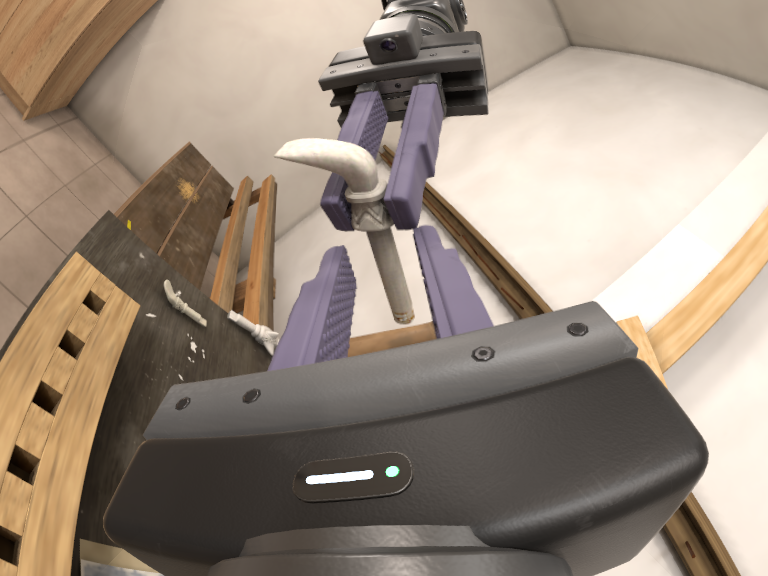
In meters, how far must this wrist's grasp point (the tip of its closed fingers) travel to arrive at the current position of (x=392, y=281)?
0.023

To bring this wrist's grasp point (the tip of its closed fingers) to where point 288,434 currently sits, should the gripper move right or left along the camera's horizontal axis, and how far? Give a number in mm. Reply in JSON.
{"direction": "left", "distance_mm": 17}

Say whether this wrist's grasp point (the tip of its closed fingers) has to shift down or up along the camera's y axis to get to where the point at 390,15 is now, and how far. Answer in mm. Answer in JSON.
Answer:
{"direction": "up", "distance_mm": 205}

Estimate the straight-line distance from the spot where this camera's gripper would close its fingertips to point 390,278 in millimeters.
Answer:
21

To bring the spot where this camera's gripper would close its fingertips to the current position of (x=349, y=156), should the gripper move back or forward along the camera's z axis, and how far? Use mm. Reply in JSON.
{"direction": "back", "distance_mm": 37}

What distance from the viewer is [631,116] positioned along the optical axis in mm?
992

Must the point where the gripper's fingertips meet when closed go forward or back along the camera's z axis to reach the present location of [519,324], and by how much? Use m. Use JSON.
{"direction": "back", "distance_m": 0.112}

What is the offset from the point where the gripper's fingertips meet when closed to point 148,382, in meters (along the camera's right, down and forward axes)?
(-0.231, 0.109, 0.105)

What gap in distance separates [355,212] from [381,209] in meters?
0.013

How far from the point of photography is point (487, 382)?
6.1 centimetres

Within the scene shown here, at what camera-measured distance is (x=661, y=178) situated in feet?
2.551

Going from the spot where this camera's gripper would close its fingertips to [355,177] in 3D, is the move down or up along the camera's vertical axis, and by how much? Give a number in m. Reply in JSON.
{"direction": "up", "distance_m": 0.033}

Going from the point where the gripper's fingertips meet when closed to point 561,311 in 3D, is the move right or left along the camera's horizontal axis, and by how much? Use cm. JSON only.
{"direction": "right", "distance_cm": 3.9}

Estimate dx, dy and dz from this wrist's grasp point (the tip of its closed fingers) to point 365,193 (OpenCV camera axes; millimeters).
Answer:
(-8, -28, -24)

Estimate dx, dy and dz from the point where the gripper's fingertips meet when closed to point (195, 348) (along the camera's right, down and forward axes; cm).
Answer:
(-22.6, 8.9, 20.0)

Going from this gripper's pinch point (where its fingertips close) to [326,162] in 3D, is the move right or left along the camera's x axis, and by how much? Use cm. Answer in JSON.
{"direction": "left", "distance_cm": 2.5}

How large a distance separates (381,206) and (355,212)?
0.013 m

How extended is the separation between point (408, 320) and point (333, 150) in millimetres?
122

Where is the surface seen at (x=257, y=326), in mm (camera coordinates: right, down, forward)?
(-191, 58, 514)

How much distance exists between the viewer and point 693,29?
2.593 feet
